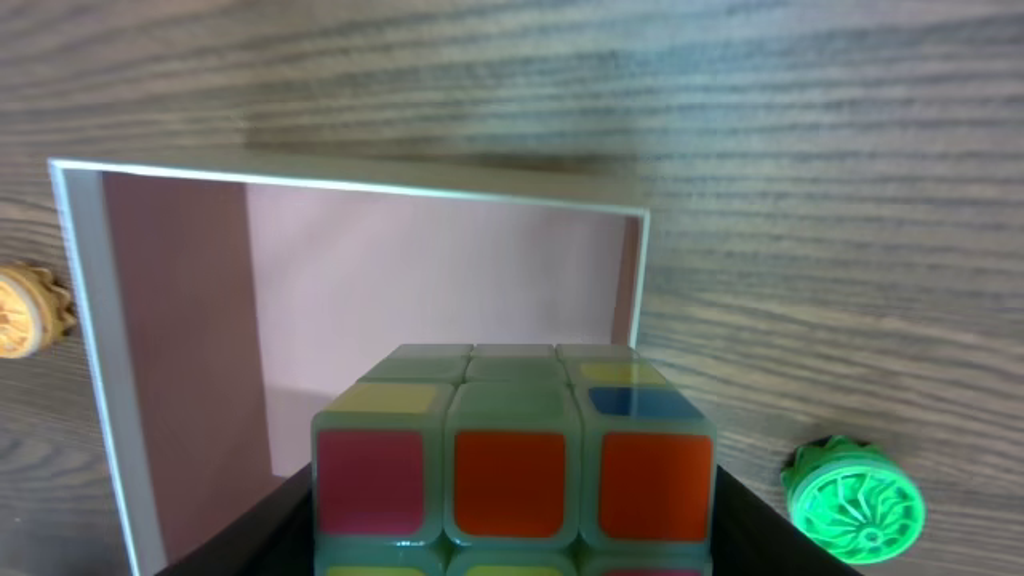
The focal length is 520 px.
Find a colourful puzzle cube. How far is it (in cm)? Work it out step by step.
Pixel: (648, 434)
Edges: (583, 471), (714, 471)
Apparent size = 714 - 583 = 131 px
Real size: about 1.8 cm
Depth = focal length * real size / apparent size = 520 * 1.8 / 131 = 7.1 cm
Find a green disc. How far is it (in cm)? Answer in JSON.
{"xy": [855, 501], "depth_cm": 22.0}
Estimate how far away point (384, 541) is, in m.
0.070
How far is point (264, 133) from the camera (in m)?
0.247
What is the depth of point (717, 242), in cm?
22.3
